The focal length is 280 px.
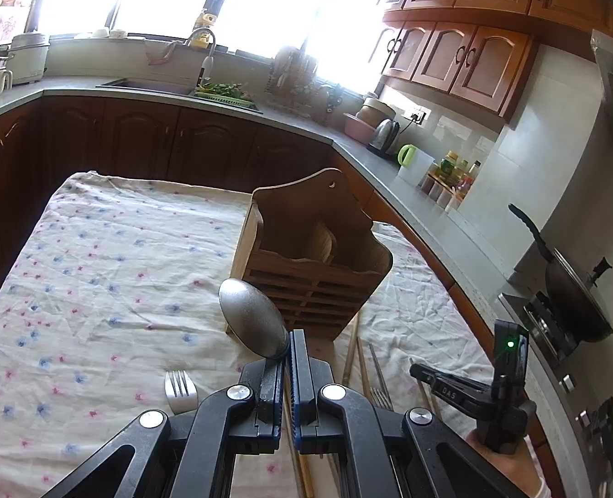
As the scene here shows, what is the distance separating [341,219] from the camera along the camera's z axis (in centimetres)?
30.8

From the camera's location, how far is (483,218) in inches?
34.02

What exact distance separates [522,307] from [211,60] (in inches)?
67.64

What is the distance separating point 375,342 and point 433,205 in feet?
2.724

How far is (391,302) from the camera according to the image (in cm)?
46.7

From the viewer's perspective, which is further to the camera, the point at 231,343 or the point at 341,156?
the point at 341,156

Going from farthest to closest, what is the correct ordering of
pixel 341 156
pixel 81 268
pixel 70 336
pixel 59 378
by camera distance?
1. pixel 341 156
2. pixel 81 268
3. pixel 70 336
4. pixel 59 378

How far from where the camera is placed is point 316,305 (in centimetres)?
29.4

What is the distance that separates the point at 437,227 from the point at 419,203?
6.33 inches

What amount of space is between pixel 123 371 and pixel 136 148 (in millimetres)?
1159

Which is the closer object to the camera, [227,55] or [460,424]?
[460,424]

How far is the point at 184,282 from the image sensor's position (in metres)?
0.317

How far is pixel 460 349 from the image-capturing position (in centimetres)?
43.6

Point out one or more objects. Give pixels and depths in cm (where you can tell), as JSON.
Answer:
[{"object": "pan", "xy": [571, 296]}, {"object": "metal spoon", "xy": [252, 316], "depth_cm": 9.5}, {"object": "wooden utensil holder", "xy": [313, 259]}]

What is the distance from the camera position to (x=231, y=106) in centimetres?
111.1

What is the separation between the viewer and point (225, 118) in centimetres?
108.6

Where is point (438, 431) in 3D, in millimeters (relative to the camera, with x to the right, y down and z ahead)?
(35, 45, 55)

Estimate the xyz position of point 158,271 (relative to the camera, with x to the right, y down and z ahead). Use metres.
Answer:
(-0.182, 0.026, 0.313)
